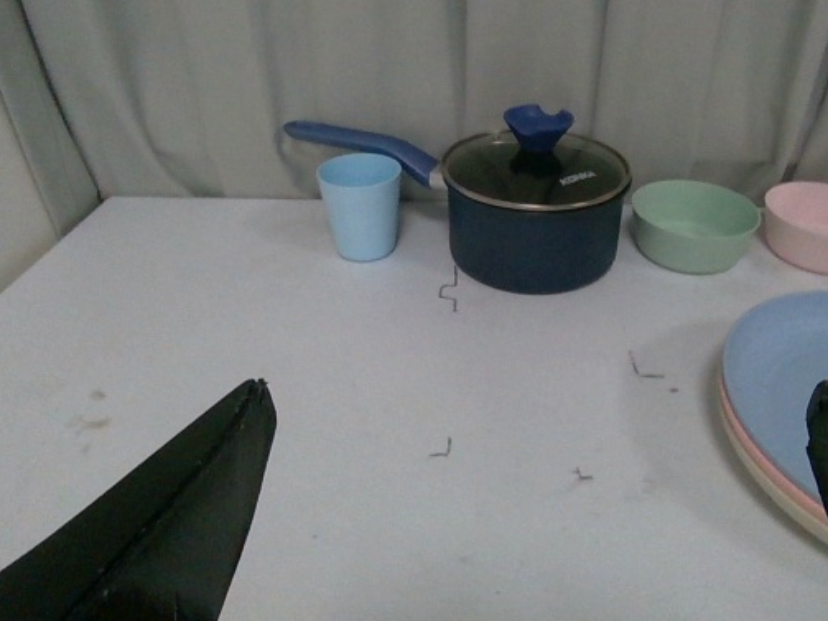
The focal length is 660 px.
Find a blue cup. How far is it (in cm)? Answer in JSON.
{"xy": [359, 182], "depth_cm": 63.1}
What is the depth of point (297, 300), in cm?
57.1
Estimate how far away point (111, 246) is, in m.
0.649
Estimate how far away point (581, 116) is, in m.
0.641
